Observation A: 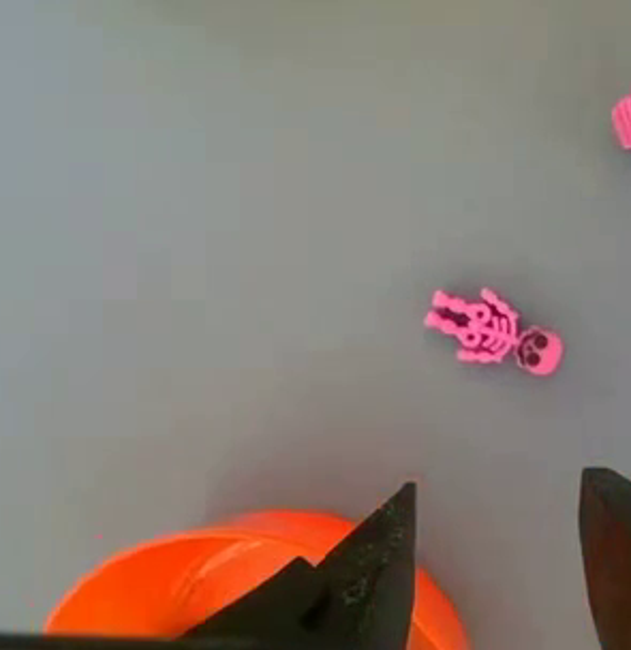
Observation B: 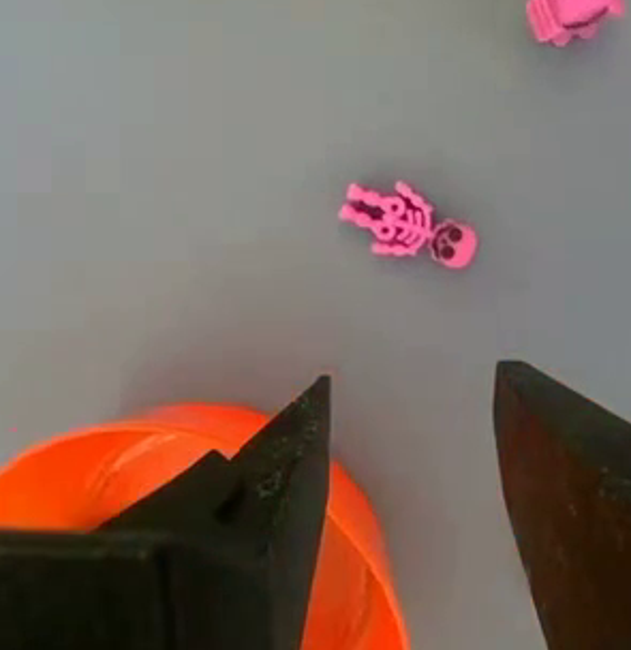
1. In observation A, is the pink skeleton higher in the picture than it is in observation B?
no
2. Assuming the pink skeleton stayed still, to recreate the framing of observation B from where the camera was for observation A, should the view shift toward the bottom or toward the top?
toward the bottom
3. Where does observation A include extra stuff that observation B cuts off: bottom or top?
top
